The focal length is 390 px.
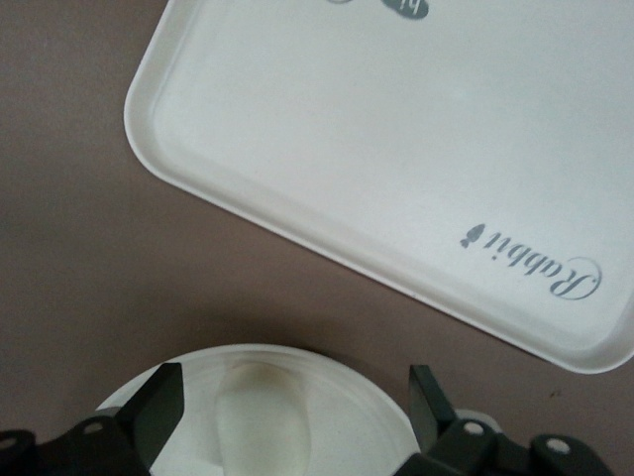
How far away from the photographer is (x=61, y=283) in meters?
0.201

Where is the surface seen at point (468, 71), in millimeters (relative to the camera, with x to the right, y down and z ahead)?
(80, -93, 207)

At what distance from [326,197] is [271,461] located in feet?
0.430

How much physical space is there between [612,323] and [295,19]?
24.9 centimetres

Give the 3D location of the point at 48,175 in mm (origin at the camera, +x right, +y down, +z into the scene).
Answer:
(-141, -35, 197)

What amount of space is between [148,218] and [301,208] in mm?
81

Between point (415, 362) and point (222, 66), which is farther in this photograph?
point (415, 362)

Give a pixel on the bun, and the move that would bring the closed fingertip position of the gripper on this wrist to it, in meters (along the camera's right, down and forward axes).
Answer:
(263,427), offset (-0.016, 0.024, 0.014)

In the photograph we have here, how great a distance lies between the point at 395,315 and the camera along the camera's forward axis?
0.708ft

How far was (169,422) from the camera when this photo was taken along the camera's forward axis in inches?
5.47

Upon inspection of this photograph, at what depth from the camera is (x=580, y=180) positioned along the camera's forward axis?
8.53 inches

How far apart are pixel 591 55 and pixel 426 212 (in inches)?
4.99

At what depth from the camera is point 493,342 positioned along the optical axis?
22.1 cm

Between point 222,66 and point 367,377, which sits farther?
point 367,377

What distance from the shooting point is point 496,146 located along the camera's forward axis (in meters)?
0.212

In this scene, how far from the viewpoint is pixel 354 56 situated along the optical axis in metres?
0.202

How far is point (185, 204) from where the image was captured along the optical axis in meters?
0.203
